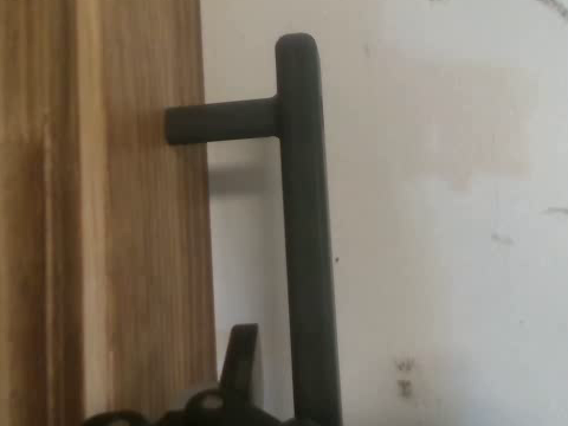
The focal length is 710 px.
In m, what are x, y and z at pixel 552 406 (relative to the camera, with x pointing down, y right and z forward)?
(0.075, 0.104, 0.280)

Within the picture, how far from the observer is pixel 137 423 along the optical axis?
0.399ft

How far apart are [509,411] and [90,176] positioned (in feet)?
0.62

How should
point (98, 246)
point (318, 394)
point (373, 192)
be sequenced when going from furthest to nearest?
point (373, 192) > point (318, 394) > point (98, 246)

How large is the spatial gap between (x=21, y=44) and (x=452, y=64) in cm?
18.2

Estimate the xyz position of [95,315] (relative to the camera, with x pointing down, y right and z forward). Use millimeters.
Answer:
(26, -48, 183)

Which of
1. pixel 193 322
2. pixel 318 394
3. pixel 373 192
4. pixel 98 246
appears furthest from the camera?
pixel 373 192

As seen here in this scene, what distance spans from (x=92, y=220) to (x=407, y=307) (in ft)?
0.49

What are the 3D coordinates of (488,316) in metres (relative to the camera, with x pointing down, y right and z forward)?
(0.042, 0.082, 0.288)

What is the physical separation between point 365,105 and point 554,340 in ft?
0.40

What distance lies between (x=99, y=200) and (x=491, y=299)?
0.17 meters

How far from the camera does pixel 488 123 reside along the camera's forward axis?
0.30m

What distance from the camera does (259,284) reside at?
30.6cm

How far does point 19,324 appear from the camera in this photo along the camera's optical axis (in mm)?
178

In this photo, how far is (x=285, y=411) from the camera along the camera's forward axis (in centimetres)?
29.6

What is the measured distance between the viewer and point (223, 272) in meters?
0.31

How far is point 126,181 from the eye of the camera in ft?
0.69

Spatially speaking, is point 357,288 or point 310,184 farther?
point 357,288

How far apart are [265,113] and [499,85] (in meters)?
0.11

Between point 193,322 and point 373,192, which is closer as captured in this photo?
point 193,322

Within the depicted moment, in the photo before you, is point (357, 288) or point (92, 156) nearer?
point (92, 156)

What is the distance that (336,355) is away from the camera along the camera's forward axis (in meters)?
0.24

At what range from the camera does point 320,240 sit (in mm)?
236
